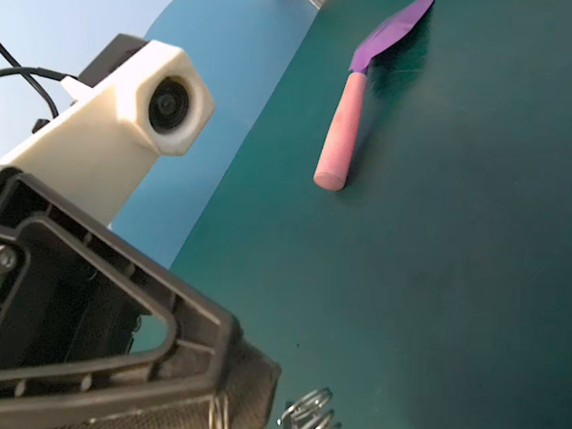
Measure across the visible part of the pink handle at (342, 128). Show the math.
Real size ≈ 10.5 cm
Edge pixels: (327, 189), (357, 71)
Apparent size = √((357 − 327)² + (189 − 71)²) = 122 px
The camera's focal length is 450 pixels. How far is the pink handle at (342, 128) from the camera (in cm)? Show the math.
Depth = focal length × real size ÷ apparent size = 450 × 10.5 ÷ 122 = 38.7 cm
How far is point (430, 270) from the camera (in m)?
0.250
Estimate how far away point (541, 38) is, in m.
0.269
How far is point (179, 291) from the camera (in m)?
0.101
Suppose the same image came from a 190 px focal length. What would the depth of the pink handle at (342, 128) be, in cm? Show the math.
Depth = focal length × real size ÷ apparent size = 190 × 10.5 ÷ 122 = 16.4 cm
